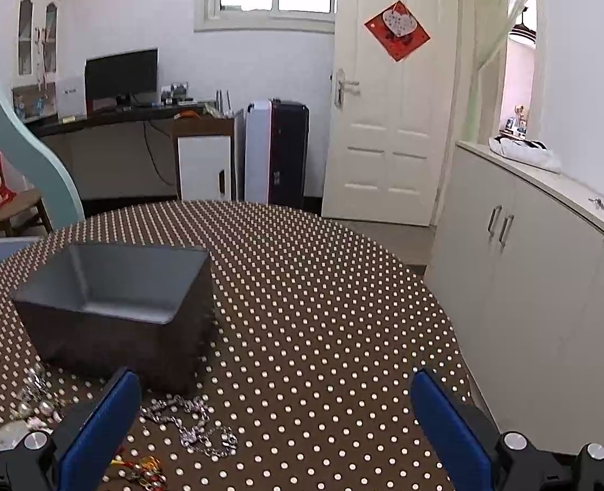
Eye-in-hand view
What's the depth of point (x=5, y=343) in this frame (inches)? It's roughly 8.5 inches from the lens.
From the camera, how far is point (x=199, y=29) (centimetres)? I'd estimate 176.8 centimetres.
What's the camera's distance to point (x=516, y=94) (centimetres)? I'd say 364.5 centimetres.
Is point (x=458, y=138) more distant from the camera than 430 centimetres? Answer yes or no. no
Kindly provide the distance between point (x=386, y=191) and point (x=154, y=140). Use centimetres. The distance is about 164.0 centimetres.
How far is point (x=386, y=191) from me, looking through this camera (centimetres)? 229.5 centimetres from the camera.
